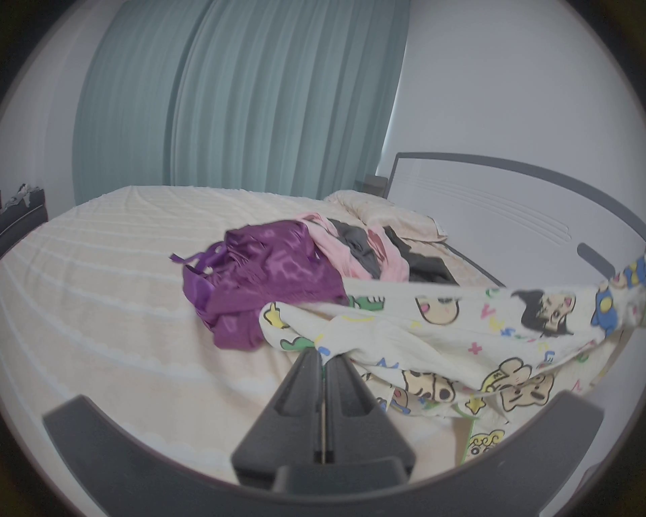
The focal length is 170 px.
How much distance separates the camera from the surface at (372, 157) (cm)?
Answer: 140.8 centimetres
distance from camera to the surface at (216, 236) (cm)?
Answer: 39.1 centimetres
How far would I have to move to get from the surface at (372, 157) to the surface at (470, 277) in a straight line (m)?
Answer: 1.333 metres
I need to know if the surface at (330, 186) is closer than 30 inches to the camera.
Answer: no
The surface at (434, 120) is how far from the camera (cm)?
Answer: 76.1 centimetres
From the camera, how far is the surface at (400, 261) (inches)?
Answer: 10.6 inches
